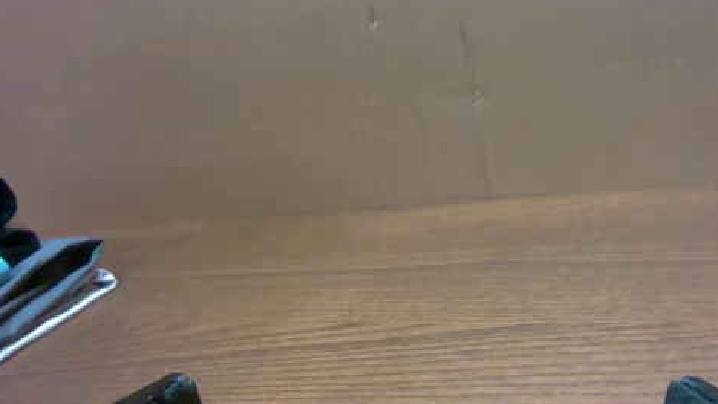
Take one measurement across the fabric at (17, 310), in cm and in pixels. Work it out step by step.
Real size: about 5.3 cm
Edge pixels: (0, 288), (32, 329)
Size in pixels = sqrt((32 - 0)^2 + (329 - 288)^2) = 52 px
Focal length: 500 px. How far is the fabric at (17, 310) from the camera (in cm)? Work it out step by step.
Depth = focal length * real size / size in pixels = 500 * 5.3 / 52 = 51.0 cm
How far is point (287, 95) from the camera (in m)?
0.633
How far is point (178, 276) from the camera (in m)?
0.608
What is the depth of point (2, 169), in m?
0.802
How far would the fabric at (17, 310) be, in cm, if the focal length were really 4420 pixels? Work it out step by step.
Depth = focal length * real size / size in pixels = 4420 * 5.3 / 52 = 450.5 cm
